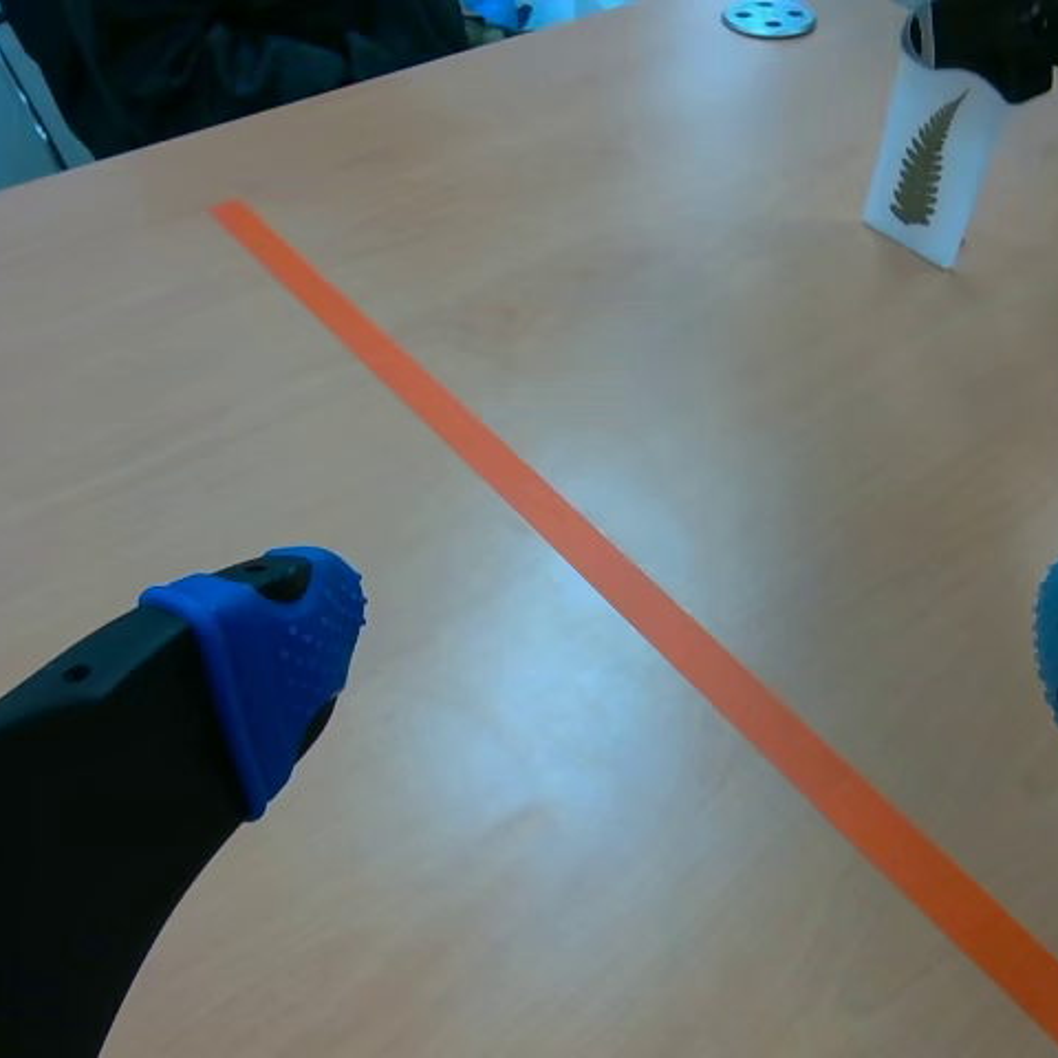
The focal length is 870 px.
Q1. wondering how long the fern card near (x=944, y=122) is
Answer in millimetres. Answer in a sentence.
A1. Based on the photo, the length of the fern card near (x=944, y=122) is estimated at 87 mm.

Q2. What's the distance from my viewpoint to the fern card near (x=944, y=122)? Answer in millimetres. Answer in a sentence.
A2. The picture puts the fern card near (x=944, y=122) at a depth of 426 mm.

